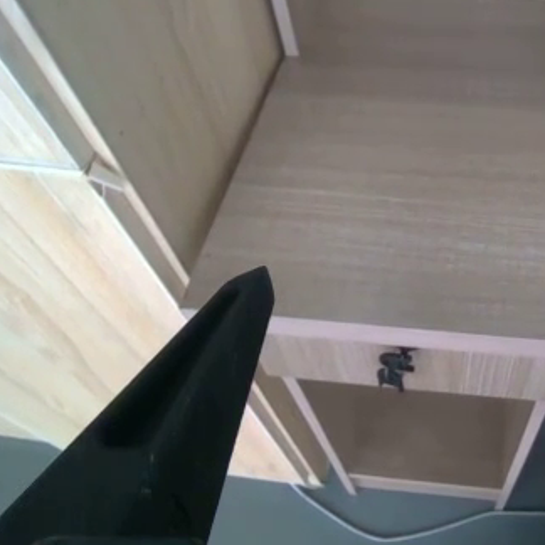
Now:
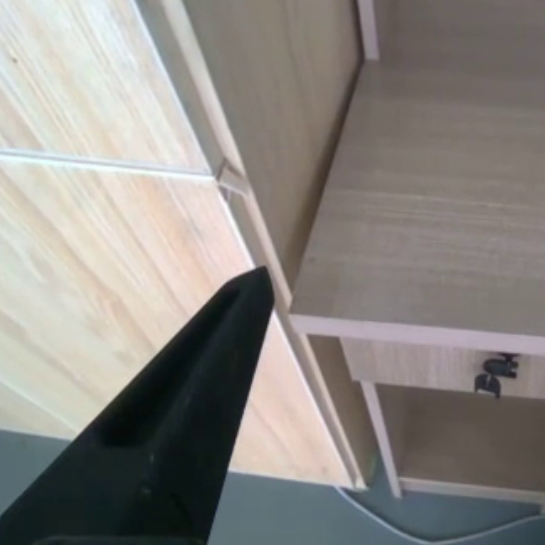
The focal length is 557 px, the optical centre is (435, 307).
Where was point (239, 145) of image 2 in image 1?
[108, 139]
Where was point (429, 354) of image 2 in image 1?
[331, 347]
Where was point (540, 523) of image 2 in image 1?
[498, 520]
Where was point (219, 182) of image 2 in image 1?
[89, 177]
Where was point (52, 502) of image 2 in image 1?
on the gripper
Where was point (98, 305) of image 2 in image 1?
[9, 301]
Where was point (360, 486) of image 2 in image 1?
[314, 483]
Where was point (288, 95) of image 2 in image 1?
[178, 90]
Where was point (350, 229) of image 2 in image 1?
[250, 224]
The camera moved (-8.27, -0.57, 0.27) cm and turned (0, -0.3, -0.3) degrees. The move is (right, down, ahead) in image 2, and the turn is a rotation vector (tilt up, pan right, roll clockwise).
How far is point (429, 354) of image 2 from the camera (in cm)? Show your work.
Match in image 1: (331, 347)
Lens distortion: small
With the camera's turn undone = (331, 347) rotated by (0, 0.3, 0.3) degrees = (334, 346)
Parallax in x = 334 - 429 = -95 px
Pixels from centre = 334 - 435 = -101 px
Depth = (focal length * move right - pixels from centre * move ahead) / parallax = (557 * (-8.27) - (-101) * 0.27) / (-95) = (-4606.39 - (-27.27)) / (-95) = -4579.12 / (-95) = 48.2 cm
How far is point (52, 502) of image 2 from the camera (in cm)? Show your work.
Match in image 1: it moves with the camera, so can't triangulate
Depth ≈ 7.2 cm
